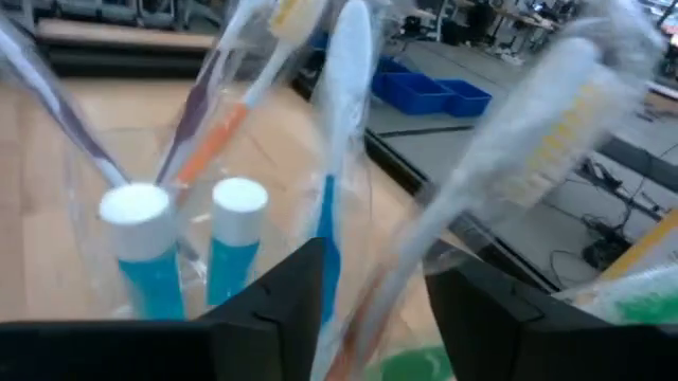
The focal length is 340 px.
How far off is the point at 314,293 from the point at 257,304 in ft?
0.08

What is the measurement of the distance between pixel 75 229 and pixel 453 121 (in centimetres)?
319.6

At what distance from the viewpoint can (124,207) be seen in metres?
0.12

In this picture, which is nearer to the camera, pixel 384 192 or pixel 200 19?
pixel 384 192

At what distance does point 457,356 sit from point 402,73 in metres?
3.24

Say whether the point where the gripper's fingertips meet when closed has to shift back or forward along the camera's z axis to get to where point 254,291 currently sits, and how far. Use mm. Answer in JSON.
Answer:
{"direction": "back", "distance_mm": 40}

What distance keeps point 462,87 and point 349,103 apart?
143.53 inches

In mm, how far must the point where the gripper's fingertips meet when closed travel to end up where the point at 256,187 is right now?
62

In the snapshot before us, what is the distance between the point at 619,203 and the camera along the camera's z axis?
2.62 metres

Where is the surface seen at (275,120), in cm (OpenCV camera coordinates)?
(-7.8, -8.7, 41.0)

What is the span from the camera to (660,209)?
2.13 metres

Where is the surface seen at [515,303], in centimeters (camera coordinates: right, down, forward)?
(3.3, 2.1, 6.4)

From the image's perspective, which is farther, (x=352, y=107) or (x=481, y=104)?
(x=481, y=104)

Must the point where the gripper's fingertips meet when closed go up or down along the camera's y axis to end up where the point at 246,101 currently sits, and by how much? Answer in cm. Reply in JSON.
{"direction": "up", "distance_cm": 6.2}

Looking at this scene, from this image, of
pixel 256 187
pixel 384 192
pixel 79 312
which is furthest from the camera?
pixel 384 192

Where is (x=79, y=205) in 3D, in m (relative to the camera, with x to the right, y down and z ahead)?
(-0.180, 0.009, 0.233)

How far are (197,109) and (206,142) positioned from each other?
0.72 inches

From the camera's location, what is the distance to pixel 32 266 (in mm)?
191

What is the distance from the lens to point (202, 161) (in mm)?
170

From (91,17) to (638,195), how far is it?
10.648ft

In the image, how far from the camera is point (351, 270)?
25.0 cm

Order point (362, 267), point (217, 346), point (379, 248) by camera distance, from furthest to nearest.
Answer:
point (379, 248)
point (362, 267)
point (217, 346)

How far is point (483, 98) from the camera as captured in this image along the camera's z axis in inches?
127.11

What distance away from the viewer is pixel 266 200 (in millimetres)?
143

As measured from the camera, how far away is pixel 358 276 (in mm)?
245

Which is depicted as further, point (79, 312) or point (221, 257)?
point (79, 312)

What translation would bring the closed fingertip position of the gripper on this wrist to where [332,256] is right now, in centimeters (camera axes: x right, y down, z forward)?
(-1.3, 0.4, 0.8)
